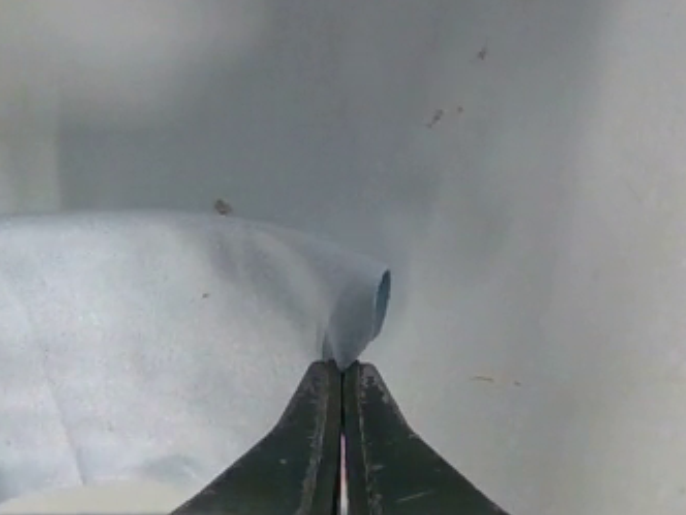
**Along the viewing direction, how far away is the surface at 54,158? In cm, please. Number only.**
20.6

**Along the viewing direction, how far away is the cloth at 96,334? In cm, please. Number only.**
16.9

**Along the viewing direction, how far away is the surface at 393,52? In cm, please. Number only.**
17.0

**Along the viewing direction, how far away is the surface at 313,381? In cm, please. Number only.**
12.9

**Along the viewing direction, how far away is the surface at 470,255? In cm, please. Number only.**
17.9

